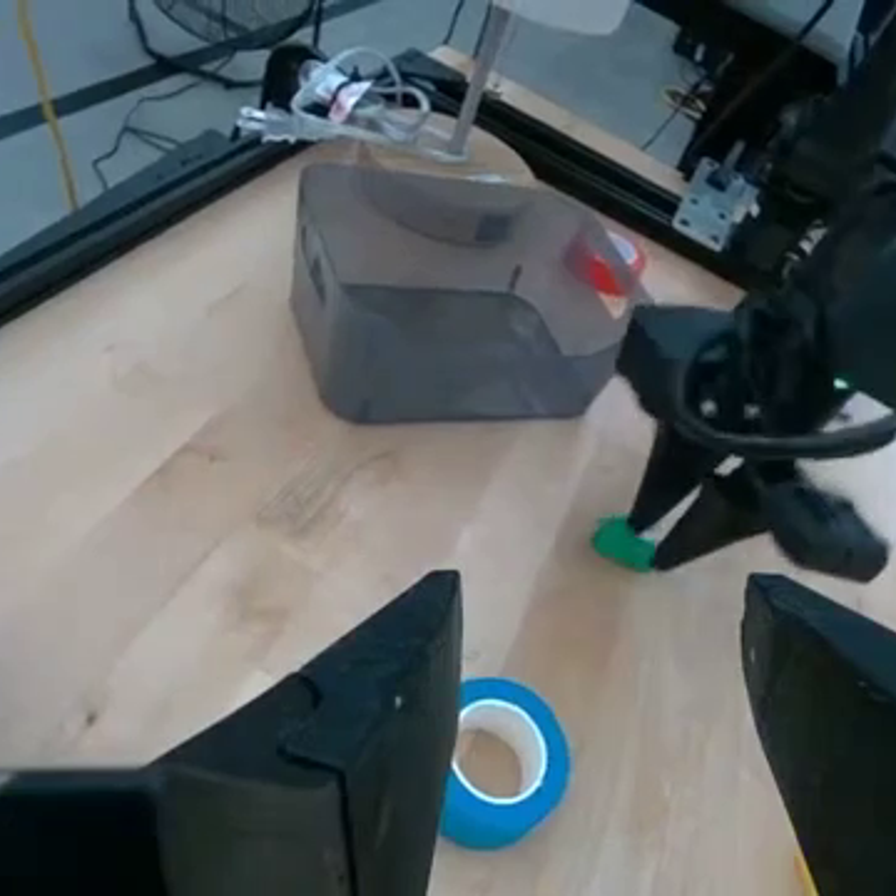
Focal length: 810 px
the grey bin at (411, 235) is the destination; in depth from the camera, the blue tape roll goes farther
Along the image's vertical axis, the grey bin at (411, 235) is displaced from the blue tape roll in this direction: up.
